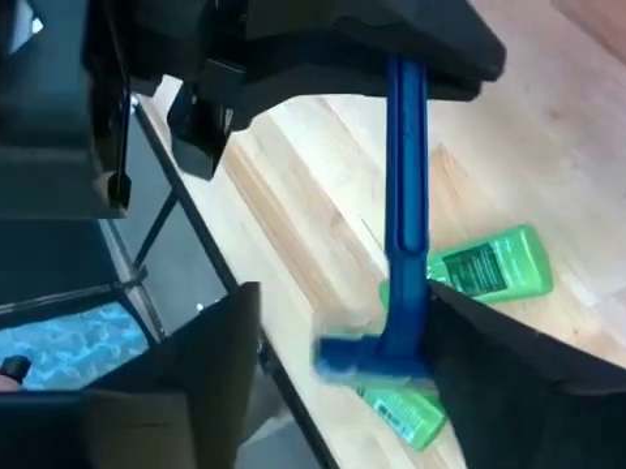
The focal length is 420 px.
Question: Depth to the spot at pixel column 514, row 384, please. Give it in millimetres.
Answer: 72 mm

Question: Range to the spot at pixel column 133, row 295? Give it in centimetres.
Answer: 243.9 cm

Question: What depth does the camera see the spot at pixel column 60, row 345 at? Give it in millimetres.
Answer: 2011 mm

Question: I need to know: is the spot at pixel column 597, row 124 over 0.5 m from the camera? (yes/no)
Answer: no

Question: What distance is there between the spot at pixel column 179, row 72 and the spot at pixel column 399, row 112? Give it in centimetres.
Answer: 6.6 cm

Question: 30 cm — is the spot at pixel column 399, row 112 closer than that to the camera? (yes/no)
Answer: yes

